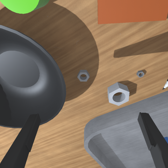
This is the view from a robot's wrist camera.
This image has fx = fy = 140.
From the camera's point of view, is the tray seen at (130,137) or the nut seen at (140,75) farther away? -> tray
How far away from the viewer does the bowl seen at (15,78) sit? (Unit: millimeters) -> 220
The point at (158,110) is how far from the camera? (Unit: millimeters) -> 216
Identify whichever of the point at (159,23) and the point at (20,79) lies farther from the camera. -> point at (20,79)
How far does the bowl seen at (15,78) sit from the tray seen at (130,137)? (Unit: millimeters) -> 258
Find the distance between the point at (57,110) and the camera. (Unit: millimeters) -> 198
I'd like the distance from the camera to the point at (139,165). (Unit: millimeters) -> 373
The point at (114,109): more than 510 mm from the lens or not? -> No
